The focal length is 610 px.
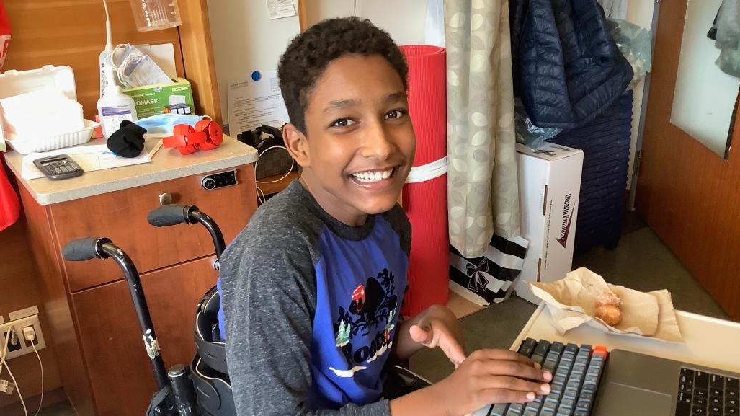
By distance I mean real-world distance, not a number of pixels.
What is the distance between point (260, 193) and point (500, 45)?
92 centimetres

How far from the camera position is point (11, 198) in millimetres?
1644

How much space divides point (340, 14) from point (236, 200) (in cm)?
102

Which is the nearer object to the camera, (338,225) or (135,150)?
(338,225)

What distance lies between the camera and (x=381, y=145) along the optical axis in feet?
2.81

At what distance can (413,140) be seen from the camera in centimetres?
93

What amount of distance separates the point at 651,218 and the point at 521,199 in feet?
3.50

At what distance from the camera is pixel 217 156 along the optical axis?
1.55 meters

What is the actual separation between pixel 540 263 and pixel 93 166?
154cm

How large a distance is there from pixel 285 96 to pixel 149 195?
0.67 m

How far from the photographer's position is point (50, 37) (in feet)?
5.61

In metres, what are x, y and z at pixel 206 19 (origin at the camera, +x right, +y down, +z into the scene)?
(-0.47, -0.54, 1.75)

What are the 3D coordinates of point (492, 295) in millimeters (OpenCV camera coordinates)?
(473, 339, 2361)

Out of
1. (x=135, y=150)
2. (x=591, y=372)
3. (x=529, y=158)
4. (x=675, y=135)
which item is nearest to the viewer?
(x=591, y=372)

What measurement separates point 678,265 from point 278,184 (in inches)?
70.1

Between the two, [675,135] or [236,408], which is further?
[675,135]

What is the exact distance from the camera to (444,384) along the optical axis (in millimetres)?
805

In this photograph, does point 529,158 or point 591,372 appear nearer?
point 591,372

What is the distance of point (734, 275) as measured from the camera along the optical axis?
7.13ft

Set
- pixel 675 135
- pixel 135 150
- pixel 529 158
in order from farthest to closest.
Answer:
pixel 675 135 → pixel 529 158 → pixel 135 150

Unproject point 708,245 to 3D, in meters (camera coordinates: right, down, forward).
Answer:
(1.31, 0.15, 2.37)

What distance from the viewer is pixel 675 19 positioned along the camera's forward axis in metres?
2.69

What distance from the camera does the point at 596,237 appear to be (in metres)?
2.67
